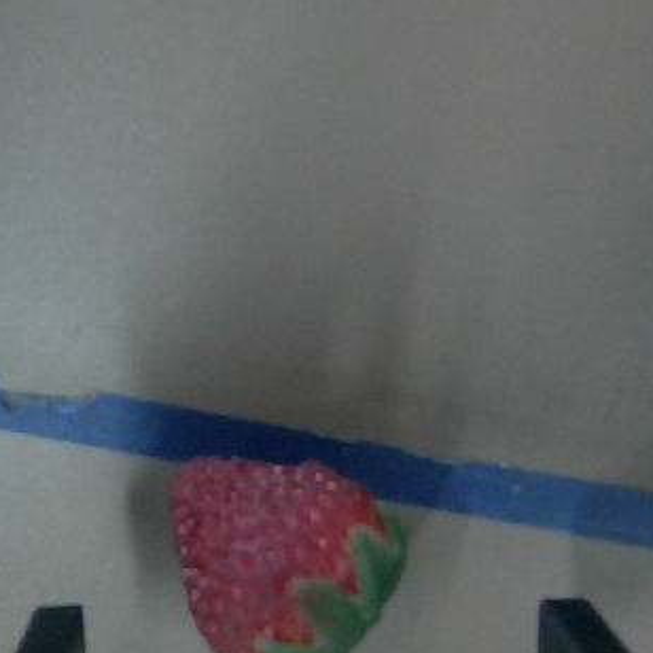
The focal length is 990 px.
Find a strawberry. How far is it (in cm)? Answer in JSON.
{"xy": [289, 554], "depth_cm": 13.1}
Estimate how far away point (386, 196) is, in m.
0.140
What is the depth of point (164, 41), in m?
0.135
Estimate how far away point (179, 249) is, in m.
0.144
